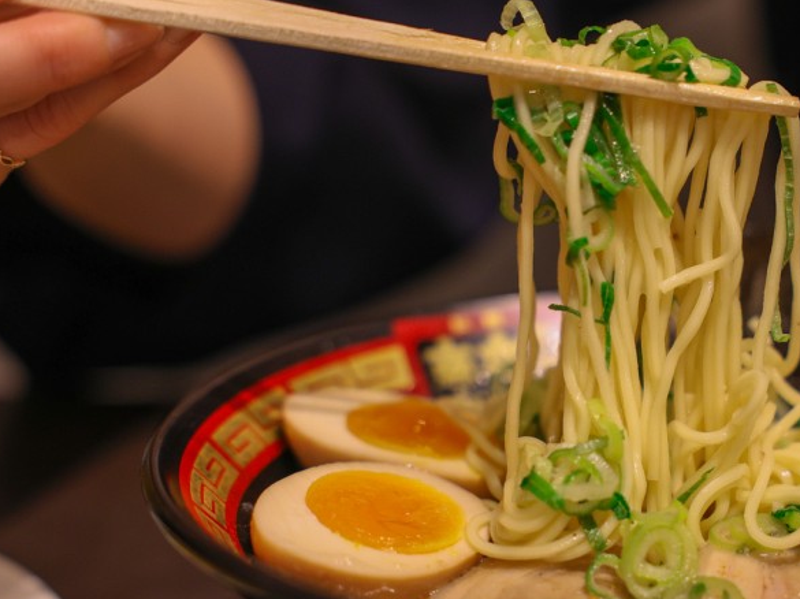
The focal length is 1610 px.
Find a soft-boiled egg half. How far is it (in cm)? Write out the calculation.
Pixel: (367, 528)
Edge pixels: (249, 523), (479, 520)
Size in the image = sqrt((479 - 249)^2 + (523 - 520)^2) = 230 px
Actual size ≈ 4.9 cm
Depth = focal length * actual size / size in the image = 1610 * 4.9 / 230 = 34.3 cm
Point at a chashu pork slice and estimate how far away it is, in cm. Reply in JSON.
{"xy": [766, 594], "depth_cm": 32.2}
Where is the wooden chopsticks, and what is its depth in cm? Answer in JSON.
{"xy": [349, 36], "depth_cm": 31.7}
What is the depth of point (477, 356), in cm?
43.3
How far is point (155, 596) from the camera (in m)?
0.424
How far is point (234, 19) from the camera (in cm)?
31.0
